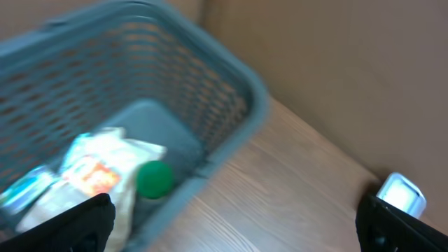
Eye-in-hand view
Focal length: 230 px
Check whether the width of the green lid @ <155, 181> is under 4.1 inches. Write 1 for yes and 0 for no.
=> 1
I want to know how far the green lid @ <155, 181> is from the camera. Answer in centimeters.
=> ~39.9 centimeters.
